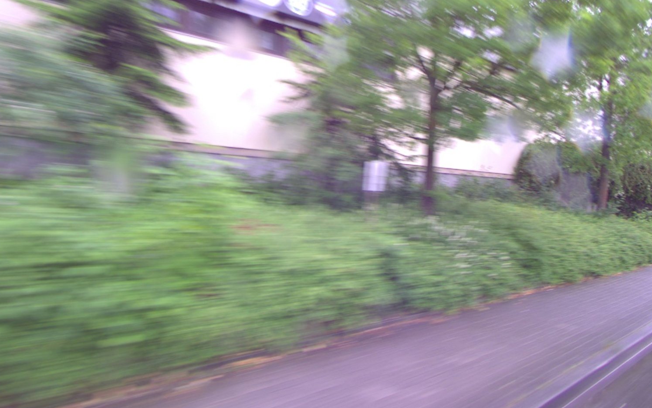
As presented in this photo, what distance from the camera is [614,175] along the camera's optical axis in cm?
1671

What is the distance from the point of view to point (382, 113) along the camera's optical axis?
6.64m

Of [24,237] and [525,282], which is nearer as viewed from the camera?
[24,237]

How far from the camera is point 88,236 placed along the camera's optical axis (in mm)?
3709

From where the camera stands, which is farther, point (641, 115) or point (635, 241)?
point (641, 115)

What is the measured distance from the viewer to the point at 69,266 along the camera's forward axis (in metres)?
3.16

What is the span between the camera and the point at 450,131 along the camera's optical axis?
6581 millimetres

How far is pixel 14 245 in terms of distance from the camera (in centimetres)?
302

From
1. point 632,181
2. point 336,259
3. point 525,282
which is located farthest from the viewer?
point 632,181

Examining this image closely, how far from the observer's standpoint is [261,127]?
10506 millimetres

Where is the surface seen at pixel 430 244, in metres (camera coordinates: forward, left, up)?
(6.36, -1.56, -0.58)

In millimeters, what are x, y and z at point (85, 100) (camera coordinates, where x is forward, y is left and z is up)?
(5354, 2925, 1217)

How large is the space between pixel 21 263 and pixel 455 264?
4.95m

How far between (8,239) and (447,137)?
19.8 ft

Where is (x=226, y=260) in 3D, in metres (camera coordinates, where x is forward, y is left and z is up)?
(4.38, 1.00, -0.54)

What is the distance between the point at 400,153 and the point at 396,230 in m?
7.16

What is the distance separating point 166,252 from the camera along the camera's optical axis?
3975 millimetres

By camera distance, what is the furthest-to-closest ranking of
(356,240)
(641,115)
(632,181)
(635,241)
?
(632,181)
(641,115)
(635,241)
(356,240)

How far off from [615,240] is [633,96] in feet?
13.4

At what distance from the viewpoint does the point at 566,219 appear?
34.5 ft

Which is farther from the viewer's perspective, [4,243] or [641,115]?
[641,115]

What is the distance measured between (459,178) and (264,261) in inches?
457

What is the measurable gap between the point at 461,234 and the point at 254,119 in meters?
5.82
